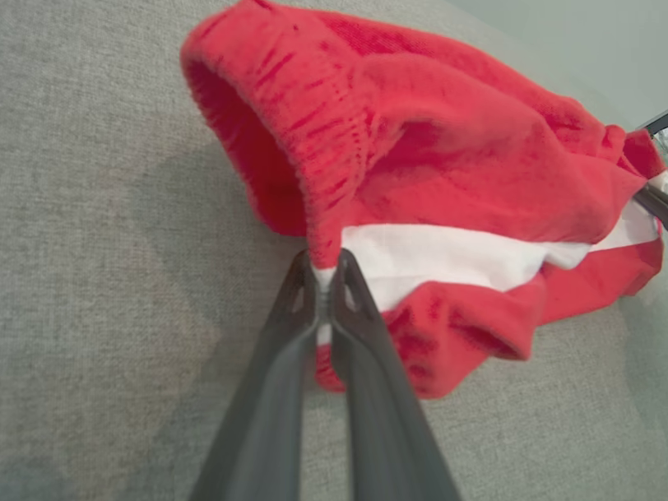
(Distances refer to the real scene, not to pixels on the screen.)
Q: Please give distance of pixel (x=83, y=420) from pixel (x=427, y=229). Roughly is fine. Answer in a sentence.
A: The distance from pixel (x=83, y=420) to pixel (x=427, y=229) is 107 mm.
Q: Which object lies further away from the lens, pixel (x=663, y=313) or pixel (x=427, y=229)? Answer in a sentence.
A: Comparing pixel (x=663, y=313) with pixel (x=427, y=229), the object at greater depth is pixel (x=663, y=313).
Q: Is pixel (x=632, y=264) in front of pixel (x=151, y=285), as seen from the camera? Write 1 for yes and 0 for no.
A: 0
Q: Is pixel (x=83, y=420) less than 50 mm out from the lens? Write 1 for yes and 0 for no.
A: 0
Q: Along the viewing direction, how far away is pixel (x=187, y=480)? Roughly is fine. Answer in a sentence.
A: The estimated depth of pixel (x=187, y=480) from the camera is 101 mm.
